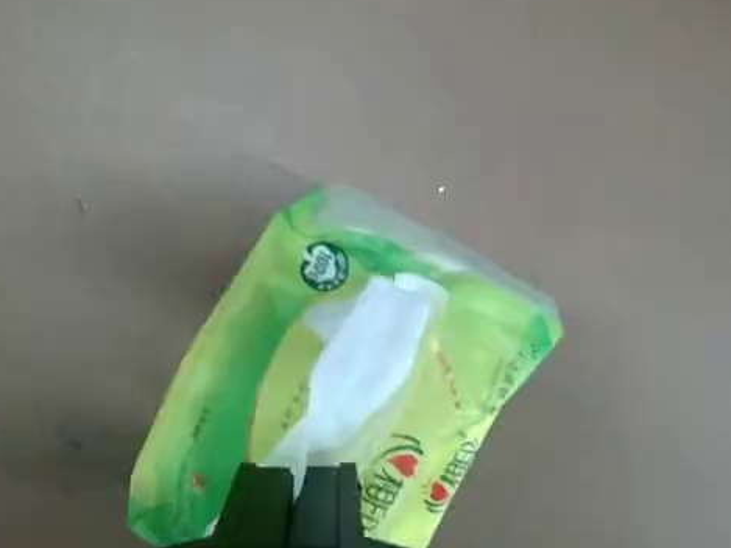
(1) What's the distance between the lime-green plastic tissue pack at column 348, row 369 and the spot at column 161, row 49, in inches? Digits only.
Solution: 5.6
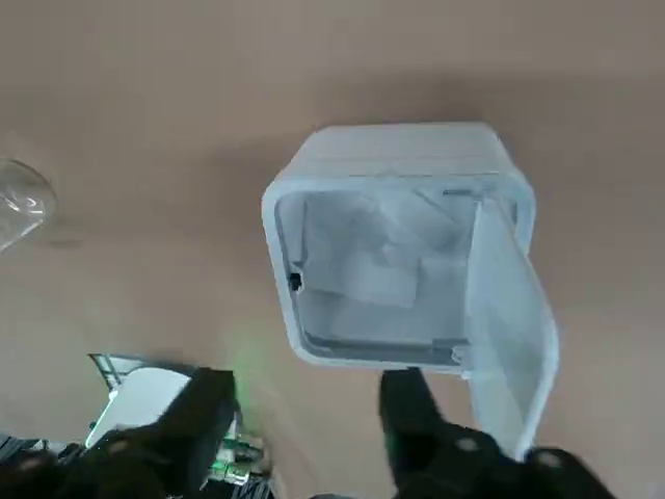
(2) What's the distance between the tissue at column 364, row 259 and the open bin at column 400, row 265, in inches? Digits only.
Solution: 1.1
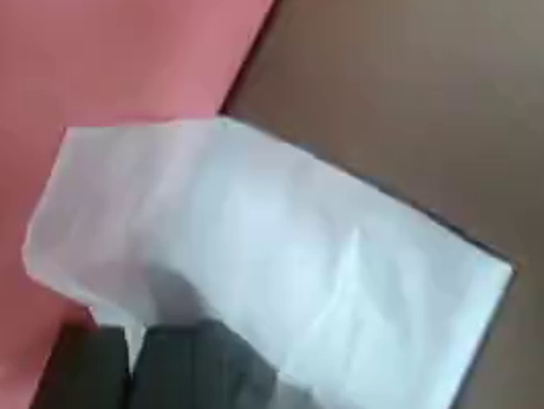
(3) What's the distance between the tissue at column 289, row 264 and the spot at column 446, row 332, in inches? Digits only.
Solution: 1.3
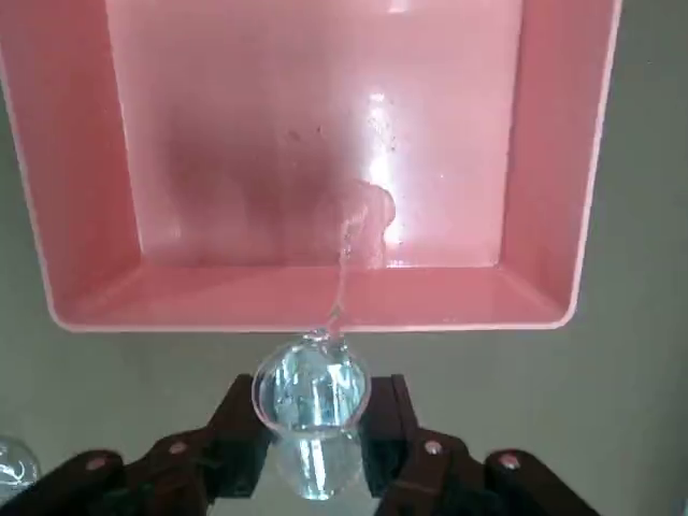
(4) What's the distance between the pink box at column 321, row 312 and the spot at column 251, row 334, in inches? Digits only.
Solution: 4.7
